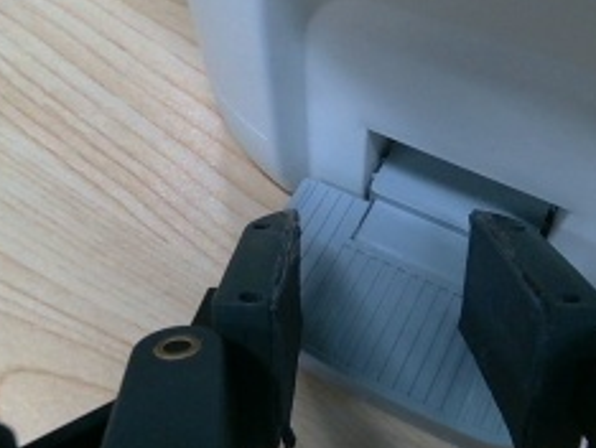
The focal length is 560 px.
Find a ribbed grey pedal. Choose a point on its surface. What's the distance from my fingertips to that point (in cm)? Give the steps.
Where the fingertips would meet: pixel (381, 273), depth ~ 11.2 cm
Ribbed grey pedal: pixel (380, 306), depth ~ 9.8 cm
Forward = object depth - fingertip depth = 9.8 - 11.2 = -1.4 cm
Right of the fingertips ~ -0.1 cm
Down from the fingertips ~ 0.5 cm
Straight-line distance = sqrt(forward**2 + right**2 + down**2) = sqrt((-1.4)**2 + (-0.1)**2 + 0.5**2) = 1.5 cm
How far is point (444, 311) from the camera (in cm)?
9.7
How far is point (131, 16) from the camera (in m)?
0.18
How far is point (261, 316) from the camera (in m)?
0.07
